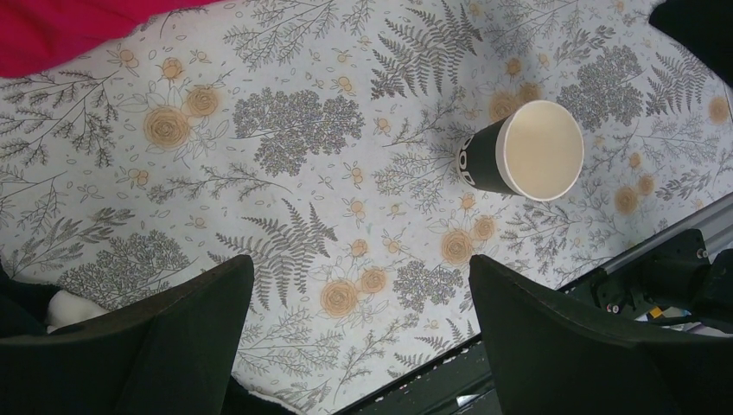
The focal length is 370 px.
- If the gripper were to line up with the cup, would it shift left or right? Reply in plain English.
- With respect to the fingers, the cup is located on the right.
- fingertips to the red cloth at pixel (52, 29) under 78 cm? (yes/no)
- yes
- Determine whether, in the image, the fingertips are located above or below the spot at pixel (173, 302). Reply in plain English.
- In the image, the fingertips are above the spot at pixel (173, 302).
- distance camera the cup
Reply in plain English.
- The image puts the cup at a depth of 36.2 cm.
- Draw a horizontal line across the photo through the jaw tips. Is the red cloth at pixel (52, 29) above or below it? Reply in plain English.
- In the photo, the red cloth at pixel (52, 29) is above the jaw tips.
